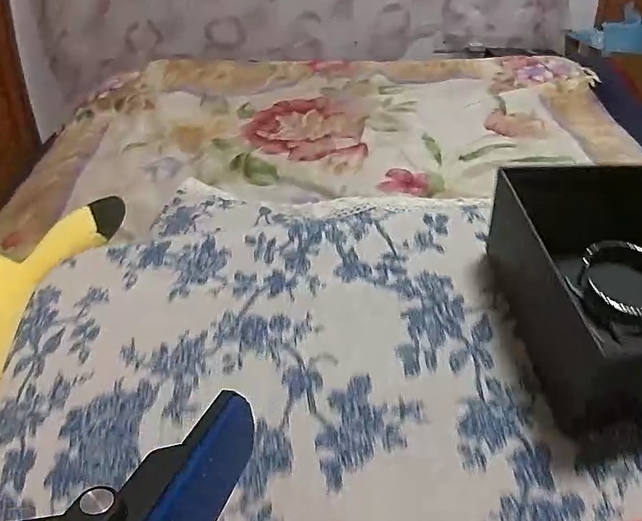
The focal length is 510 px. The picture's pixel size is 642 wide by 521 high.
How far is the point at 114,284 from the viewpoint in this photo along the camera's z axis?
0.932 feet

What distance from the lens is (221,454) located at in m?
0.102

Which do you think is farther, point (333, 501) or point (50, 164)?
point (50, 164)

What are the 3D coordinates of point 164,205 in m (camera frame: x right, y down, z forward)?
(-0.255, -0.085, 0.789)

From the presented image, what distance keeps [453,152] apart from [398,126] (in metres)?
0.140

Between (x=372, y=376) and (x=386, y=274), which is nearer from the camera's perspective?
(x=372, y=376)

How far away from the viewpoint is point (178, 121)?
1037mm

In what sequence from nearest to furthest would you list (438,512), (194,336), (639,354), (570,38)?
(639,354)
(438,512)
(194,336)
(570,38)

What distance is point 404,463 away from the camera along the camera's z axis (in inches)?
7.40

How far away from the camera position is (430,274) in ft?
0.884

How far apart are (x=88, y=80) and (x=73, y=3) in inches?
13.09

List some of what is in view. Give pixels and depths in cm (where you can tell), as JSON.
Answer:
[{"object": "box", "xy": [627, 203], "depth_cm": 25.1}, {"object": "bangle", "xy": [627, 289]}, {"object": "rose-patterned cover", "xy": [321, 120], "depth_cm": 103.9}]

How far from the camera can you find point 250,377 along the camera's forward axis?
0.749ft

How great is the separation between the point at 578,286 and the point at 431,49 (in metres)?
1.925

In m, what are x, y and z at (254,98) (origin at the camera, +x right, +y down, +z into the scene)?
(-0.167, -0.369, 1.142)

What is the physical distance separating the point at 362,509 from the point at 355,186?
68.2 centimetres

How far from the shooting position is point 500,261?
0.250 metres

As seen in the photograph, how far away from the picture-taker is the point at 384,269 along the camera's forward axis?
0.906ft
